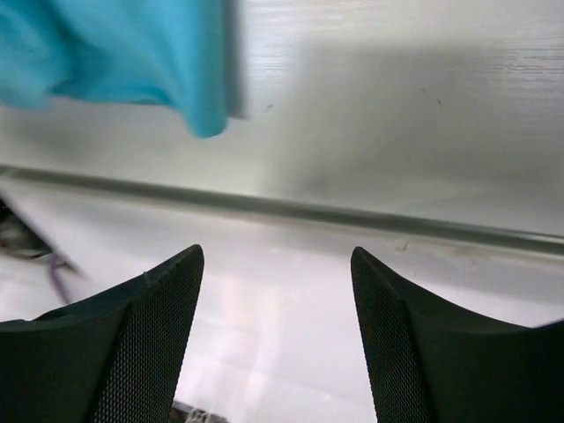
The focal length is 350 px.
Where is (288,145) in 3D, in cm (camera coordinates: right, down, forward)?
(-0.1, -2.9, 15.8)

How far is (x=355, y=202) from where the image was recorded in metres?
0.167

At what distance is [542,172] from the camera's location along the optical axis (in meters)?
0.127

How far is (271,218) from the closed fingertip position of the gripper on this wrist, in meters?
0.042

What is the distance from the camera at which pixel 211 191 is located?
198 millimetres

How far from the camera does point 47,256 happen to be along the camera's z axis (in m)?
0.339

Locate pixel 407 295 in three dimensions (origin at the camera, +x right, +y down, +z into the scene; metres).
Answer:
(0.031, 0.023, 0.091)

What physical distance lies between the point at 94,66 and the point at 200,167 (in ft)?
0.217

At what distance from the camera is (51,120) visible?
0.202 metres

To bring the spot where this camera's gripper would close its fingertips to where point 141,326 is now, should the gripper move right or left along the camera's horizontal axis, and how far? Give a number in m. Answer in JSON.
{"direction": "left", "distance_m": 0.032}

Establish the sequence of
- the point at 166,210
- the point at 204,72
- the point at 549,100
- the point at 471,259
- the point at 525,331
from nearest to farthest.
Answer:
the point at 525,331 → the point at 549,100 → the point at 204,72 → the point at 471,259 → the point at 166,210

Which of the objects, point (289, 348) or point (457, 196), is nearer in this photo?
point (457, 196)

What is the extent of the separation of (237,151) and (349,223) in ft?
0.217

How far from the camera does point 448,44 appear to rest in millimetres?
110

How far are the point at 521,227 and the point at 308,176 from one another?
9.5 centimetres

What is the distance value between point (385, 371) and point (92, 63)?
16.7cm

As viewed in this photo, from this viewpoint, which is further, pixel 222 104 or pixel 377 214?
pixel 377 214

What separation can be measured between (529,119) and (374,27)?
6.1cm

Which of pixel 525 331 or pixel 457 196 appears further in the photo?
pixel 457 196

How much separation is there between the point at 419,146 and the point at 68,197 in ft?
0.780

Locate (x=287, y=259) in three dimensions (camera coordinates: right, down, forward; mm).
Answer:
(-1, 30, 207)

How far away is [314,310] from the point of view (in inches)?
9.37

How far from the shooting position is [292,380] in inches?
13.60

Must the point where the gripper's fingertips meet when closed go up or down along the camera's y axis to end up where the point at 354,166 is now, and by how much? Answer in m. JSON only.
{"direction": "up", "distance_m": 0.038}

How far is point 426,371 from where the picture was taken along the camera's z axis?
0.067 metres

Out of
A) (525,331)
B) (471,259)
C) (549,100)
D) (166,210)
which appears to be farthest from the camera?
(166,210)

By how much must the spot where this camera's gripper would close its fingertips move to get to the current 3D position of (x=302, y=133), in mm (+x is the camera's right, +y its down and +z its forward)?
(11, -52, 2)
